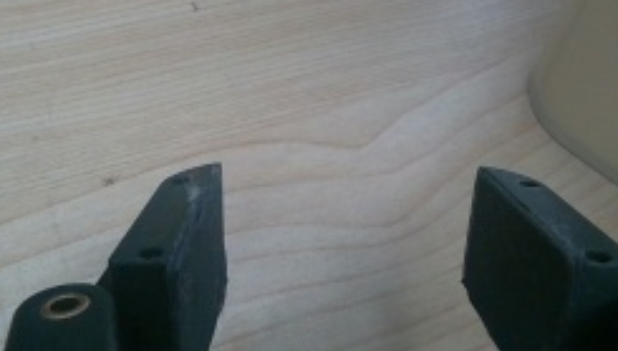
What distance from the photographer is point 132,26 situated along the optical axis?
0.174 m

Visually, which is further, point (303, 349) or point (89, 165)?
point (89, 165)

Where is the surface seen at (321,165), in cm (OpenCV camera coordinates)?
(0.3, -0.3, 14.8)

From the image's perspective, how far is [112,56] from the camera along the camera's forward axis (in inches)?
6.53

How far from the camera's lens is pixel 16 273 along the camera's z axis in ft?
0.412

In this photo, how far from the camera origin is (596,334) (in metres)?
0.073

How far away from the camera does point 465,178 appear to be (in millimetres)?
148

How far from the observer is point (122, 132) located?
5.92 inches

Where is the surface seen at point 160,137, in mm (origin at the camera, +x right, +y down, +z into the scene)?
(-41, -10, 150)

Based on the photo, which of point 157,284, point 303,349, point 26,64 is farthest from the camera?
point 26,64

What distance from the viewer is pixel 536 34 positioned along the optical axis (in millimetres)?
181

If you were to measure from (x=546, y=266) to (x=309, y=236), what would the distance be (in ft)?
0.220

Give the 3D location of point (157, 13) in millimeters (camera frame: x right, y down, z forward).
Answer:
(-49, -52, 178)

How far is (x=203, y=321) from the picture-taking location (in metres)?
0.086

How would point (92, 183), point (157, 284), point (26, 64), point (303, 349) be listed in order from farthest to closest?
point (26, 64) > point (92, 183) > point (303, 349) > point (157, 284)

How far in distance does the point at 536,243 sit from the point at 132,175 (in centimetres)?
10.1

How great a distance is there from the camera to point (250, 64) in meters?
0.167

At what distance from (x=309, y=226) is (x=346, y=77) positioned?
0.053m

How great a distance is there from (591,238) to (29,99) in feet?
0.479

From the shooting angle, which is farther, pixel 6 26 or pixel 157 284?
pixel 6 26

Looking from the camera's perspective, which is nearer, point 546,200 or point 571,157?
point 546,200

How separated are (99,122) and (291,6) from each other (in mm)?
74

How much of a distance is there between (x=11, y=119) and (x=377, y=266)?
0.354ft
